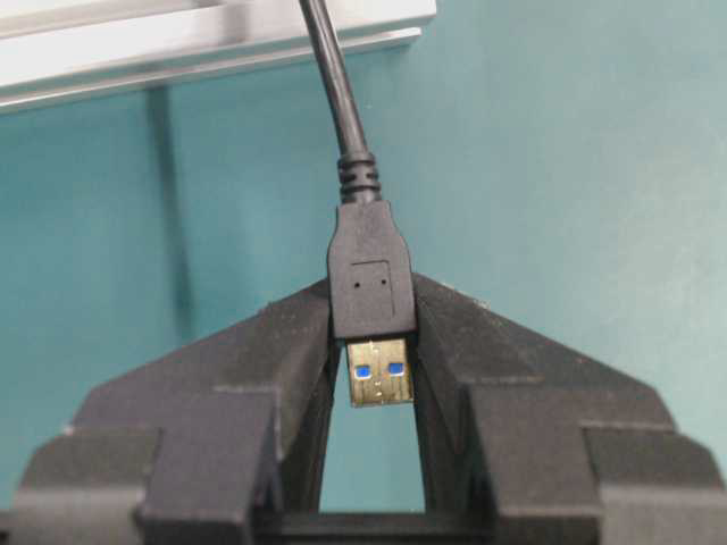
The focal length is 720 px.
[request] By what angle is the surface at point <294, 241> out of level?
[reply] 0 degrees.
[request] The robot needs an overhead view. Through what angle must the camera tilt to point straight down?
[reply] 9 degrees.
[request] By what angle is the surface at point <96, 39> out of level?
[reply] 1 degree.
